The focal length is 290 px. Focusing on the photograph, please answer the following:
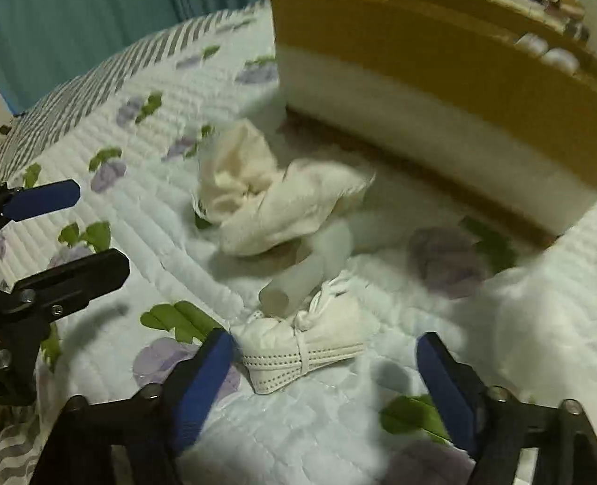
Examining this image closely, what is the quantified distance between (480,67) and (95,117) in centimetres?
42.4

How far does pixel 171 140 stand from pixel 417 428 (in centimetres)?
29.1

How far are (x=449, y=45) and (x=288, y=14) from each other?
0.092 metres

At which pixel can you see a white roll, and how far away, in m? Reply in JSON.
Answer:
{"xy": [298, 284], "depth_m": 0.124}

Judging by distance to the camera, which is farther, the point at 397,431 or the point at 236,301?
the point at 236,301

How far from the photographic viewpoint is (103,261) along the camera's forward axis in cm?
9.8

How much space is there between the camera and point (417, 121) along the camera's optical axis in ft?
0.439

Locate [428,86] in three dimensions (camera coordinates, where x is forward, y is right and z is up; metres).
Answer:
(0.114, 0.060, 0.076)

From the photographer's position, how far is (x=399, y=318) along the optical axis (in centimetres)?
13.4

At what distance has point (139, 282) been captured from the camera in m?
0.155

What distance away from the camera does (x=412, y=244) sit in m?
0.153

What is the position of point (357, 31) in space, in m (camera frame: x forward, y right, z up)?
(0.114, 0.026, 0.106)

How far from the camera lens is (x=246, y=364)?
11.4 centimetres

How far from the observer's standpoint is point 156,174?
0.218 m

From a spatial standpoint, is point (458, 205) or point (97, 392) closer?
point (97, 392)

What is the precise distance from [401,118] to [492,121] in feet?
0.163

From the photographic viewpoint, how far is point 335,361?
0.121m

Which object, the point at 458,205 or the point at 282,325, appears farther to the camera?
the point at 458,205
